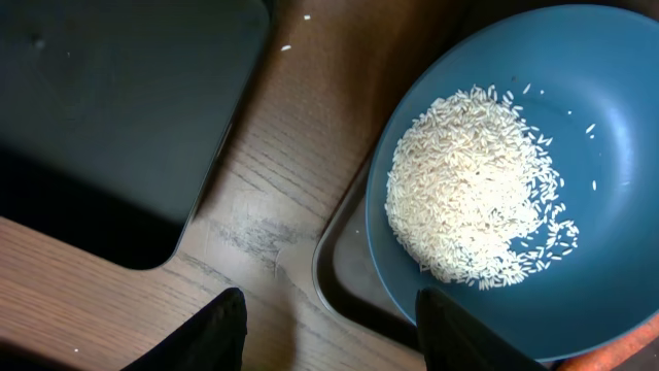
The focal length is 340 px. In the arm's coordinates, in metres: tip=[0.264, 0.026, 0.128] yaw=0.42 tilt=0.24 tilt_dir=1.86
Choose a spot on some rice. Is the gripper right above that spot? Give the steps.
Rice: at (470, 169)
Spot straight below the gripper: (324, 192)
Gap right in the picture ≈ 0.094 m
Gap up in the picture ≈ 0.018 m
Picture right, in the arm's axes = (cos(yaw), sin(yaw)) = (cos(0.42), sin(0.42)) = (0.913, 0.408)
Picture up, in the arm's axes = (-sin(yaw), cos(yaw)) = (-0.408, 0.913)
Move = gap right × picture right + gap up × picture up = 0.094 × (0.913, 0.408) + 0.018 × (-0.408, 0.913) = (0.078, 0.055) m
New position = tip + move = (0.264, 0.026) + (0.078, 0.055) = (0.342, 0.081) m
Length of the move = √(0.078² + 0.055²) = 0.095 m
Lined up (within 0.02 m)? 0.095 ≥ 0.02, so no
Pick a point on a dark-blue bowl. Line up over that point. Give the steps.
Dark-blue bowl: at (578, 49)
Spot straight below the gripper: (324, 192)
Gap right in the picture ≈ 0.143 m
Gap up in the picture ≈ 0.090 m
Picture right, in the arm's axes = (cos(yaw), sin(yaw)) = (cos(0.42), sin(0.42)) = (0.913, 0.408)
Picture up, in the arm's axes = (-sin(yaw), cos(yaw)) = (-0.408, 0.913)
Move = gap right × picture right + gap up × picture up = 0.143 × (0.913, 0.408) + 0.090 × (-0.408, 0.913) = (0.094, 0.141) m
New position = tip + move = (0.264, 0.026) + (0.094, 0.141) = (0.358, 0.167) m
Length of the move = √(0.094² + 0.141²) = 0.169 m
Already lined up (within 0.02 m)? 0.169 ≥ 0.02, so no
